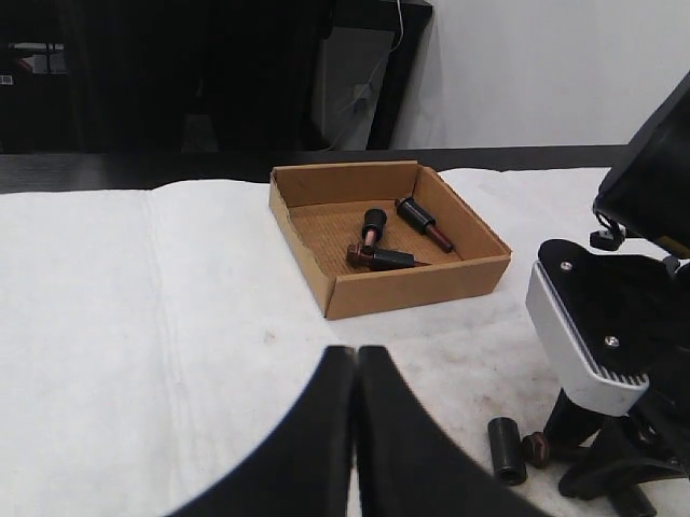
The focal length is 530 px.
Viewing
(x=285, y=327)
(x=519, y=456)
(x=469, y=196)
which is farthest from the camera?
(x=469, y=196)

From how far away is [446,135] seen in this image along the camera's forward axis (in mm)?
1445

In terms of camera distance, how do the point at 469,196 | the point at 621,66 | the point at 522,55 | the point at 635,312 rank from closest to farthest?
1. the point at 635,312
2. the point at 469,196
3. the point at 621,66
4. the point at 522,55

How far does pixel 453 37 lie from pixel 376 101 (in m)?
0.454

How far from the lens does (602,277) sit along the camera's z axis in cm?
24.0

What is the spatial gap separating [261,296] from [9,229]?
0.195 meters

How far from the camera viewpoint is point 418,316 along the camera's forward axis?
0.403 metres

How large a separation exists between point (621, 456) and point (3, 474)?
0.297 metres

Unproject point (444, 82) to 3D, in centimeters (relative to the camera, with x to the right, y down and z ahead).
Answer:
(26.6, -41.4, 144.1)

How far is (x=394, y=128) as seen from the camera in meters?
1.836

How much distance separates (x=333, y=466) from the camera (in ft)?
0.234

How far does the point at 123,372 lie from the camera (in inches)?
12.44

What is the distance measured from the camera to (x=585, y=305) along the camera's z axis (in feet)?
0.742

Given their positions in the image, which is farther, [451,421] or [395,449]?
[451,421]

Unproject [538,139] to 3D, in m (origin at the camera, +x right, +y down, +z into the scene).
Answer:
(0.389, -0.194, 1.081)

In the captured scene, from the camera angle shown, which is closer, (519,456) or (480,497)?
(480,497)

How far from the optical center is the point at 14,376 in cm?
30.1

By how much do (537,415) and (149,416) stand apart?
0.238m

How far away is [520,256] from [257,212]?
24.6 cm

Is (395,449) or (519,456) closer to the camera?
(395,449)

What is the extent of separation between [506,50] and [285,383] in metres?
1.052

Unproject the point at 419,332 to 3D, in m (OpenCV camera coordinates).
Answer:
(0.054, 0.071, 0.390)

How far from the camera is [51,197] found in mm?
441
